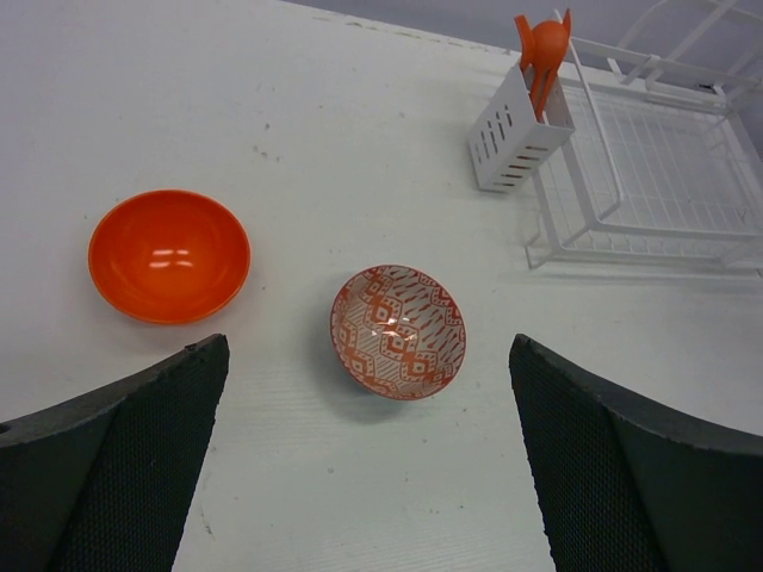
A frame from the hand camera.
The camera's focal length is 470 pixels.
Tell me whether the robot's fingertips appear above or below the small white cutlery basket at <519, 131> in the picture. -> Below.
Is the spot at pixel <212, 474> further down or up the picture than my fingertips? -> Down.
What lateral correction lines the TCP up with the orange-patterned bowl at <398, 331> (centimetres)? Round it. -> 2 centimetres right.
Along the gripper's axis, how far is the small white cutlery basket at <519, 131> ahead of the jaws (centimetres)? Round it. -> 35 centimetres.
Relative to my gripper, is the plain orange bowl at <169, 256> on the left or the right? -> Left.
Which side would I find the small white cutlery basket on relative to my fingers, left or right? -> Right.
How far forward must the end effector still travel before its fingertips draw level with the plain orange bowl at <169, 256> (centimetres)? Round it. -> 19 centimetres.
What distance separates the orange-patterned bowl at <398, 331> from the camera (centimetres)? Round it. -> 43 centimetres.
